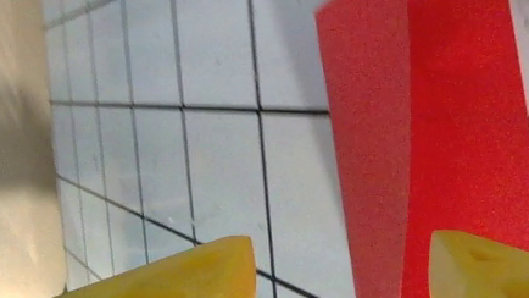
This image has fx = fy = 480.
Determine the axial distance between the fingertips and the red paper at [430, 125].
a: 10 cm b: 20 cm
a
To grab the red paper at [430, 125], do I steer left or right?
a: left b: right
b
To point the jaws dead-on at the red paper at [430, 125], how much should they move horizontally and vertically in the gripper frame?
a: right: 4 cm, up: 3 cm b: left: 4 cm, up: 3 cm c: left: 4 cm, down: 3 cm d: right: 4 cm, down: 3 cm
d
